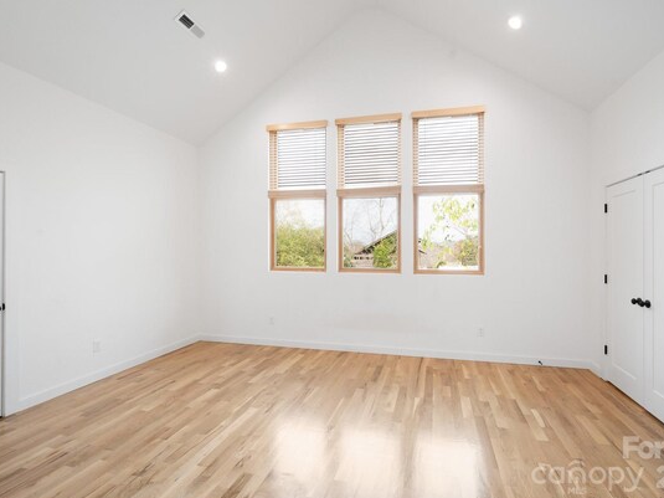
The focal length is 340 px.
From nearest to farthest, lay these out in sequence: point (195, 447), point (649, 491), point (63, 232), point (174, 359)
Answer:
1. point (649, 491)
2. point (195, 447)
3. point (63, 232)
4. point (174, 359)

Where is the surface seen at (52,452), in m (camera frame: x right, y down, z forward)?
(-2.07, 1.52, 2.70)

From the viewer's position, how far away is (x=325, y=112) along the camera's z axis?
5126 millimetres

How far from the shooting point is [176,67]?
4265 millimetres

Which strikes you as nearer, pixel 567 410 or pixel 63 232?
pixel 567 410

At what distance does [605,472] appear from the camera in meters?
2.16

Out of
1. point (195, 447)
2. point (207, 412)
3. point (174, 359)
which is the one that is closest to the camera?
point (195, 447)

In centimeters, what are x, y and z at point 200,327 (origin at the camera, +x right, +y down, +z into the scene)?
(-214, 129, 578)

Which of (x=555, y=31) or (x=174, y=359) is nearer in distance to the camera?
(x=555, y=31)

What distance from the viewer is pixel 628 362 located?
3.30m

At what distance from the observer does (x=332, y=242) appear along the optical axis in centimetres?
514

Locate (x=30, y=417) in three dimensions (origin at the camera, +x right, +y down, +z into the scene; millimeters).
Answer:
(-2718, 1529, 3295)

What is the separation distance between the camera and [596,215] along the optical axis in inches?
155

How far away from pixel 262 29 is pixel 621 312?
5406 mm

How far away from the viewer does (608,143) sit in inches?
144

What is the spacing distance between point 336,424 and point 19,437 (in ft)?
8.43

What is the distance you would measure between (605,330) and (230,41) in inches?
226

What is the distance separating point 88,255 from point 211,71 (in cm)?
275

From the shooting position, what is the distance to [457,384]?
3.71m

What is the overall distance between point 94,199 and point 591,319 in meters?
6.20

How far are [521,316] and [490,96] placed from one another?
2.95m

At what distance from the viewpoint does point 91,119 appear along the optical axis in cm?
410

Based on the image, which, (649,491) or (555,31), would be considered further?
(555,31)
